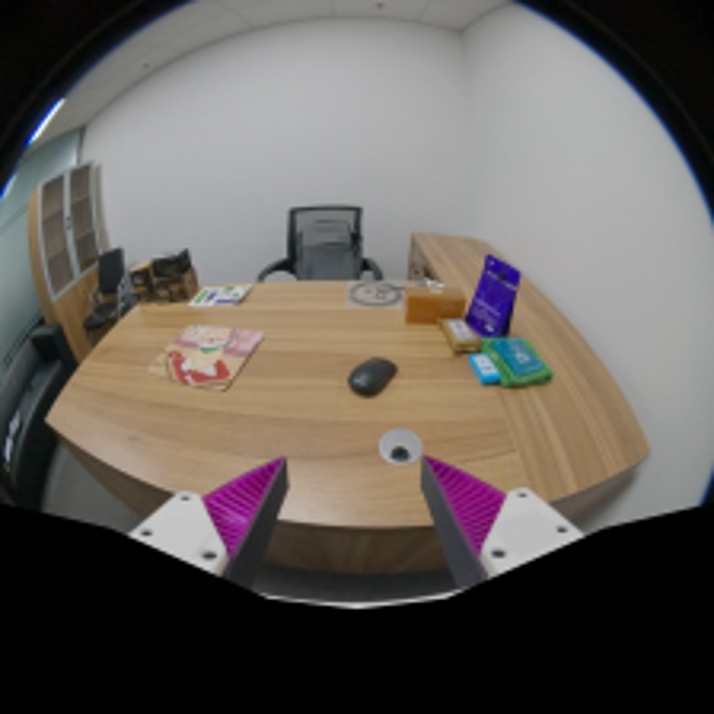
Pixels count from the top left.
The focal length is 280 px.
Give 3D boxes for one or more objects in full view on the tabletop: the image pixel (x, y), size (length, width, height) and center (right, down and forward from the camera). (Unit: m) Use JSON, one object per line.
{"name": "black computer mouse", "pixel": [368, 377], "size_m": [0.095, 0.060, 0.031], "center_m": [0.029, 0.036, 0.525]}

